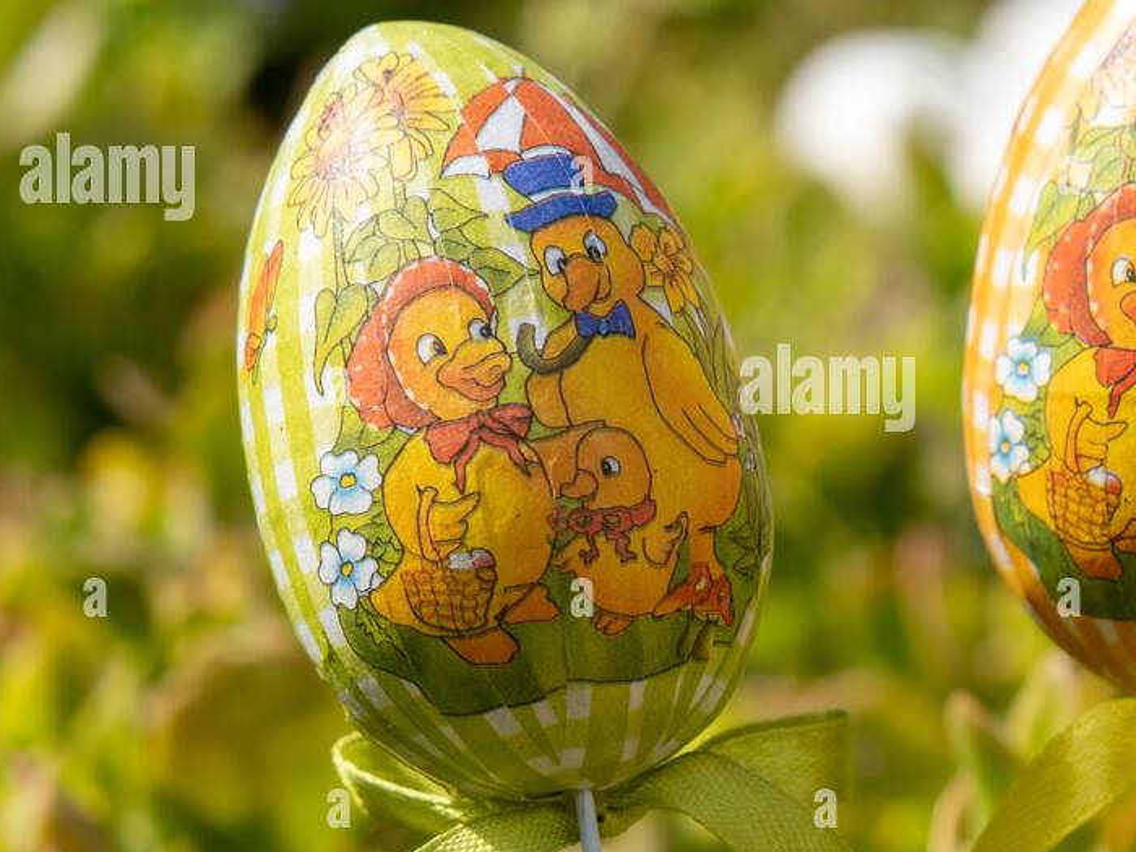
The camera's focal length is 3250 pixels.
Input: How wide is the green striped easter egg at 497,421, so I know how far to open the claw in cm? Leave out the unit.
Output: 3.7
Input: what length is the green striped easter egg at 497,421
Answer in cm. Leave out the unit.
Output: 5.9
